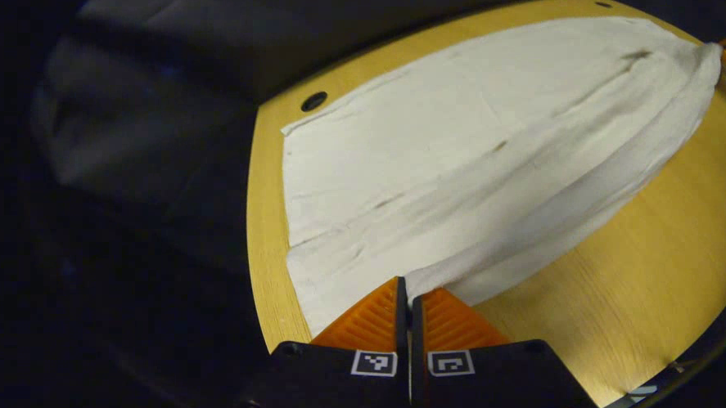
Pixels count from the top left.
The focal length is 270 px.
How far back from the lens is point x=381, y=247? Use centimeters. Roughly 21.4 centimeters.
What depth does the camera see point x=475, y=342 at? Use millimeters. Roughly 82 millimeters.
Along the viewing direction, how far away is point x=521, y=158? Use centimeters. Roughly 19.6 centimeters.
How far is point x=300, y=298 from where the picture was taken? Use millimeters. Roughly 215 millimeters.
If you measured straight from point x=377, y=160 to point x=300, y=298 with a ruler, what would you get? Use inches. Roughly 6.6 inches.
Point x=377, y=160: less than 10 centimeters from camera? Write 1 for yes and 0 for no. 0
